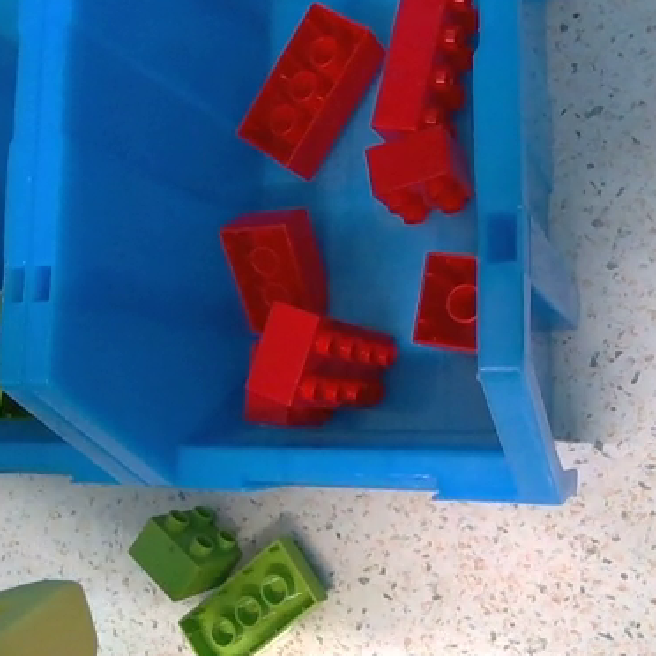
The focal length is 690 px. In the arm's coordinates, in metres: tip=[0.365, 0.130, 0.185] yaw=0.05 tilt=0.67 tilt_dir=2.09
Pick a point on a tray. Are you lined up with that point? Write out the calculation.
Tray: at (367, 466)
Going straight down, the gripper lands at: (588, 509)
Error right in the image: about -0.064 m
Error up in the image: about 0.017 m
Image right, in the arm's axes = (cos(yaw), sin(yaw)) = (cos(0.05), sin(0.05)) = (0.999, 0.050)
Image up, in the arm's axes = (-sin(yaw), cos(yaw)) = (-0.050, 0.999)
Move = error right * image right + error up * image up = -0.064 * (0.999, 0.050) + 0.017 * (-0.050, 0.999) = (-0.065, 0.014) m
New position = tip + move = (0.365, 0.130) + (-0.065, 0.014) = (0.300, 0.144) m
Distance to move = sqrt((-0.065)^2 + 0.014^2) = 0.066 m
Lined up (within 0.02 m)? 0.066 >= 0.02, so no
